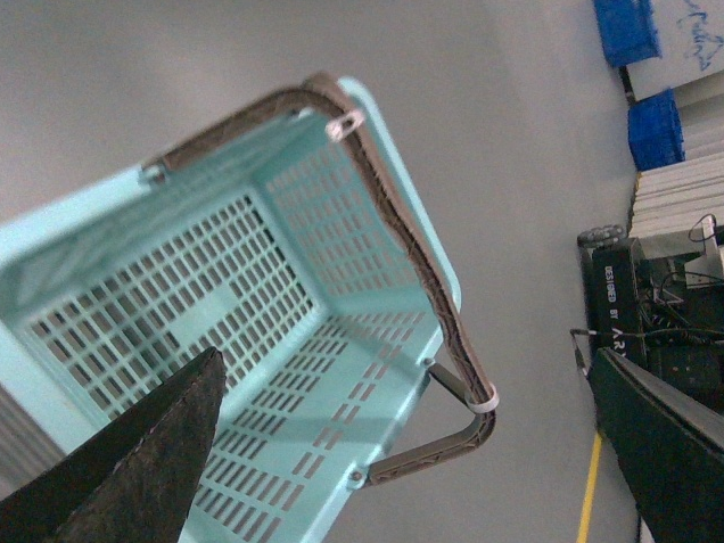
Query: Of the basket at 66,230 and the spot at 295,385, which is a longer way from the camera? Return JSON.
Result: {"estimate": "spot at 295,385"}
Query: Which is the far one, the spot at 22,492 or the spot at 227,403? Return JSON.
Result: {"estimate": "spot at 227,403"}
Query: delta depth the spot at 601,262 vs the spot at 310,501? I need it in cm. Return JSON.
Result: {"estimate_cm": 108.8}
Query: Relative to the camera, is the spot at 116,392 farther off than the spot at 615,326? Return JSON.
Result: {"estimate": false}
Query: Now find how far the basket at 66,230 is from the spot at 310,501. I need it in cm. Return JSON.
Result: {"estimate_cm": 25.9}
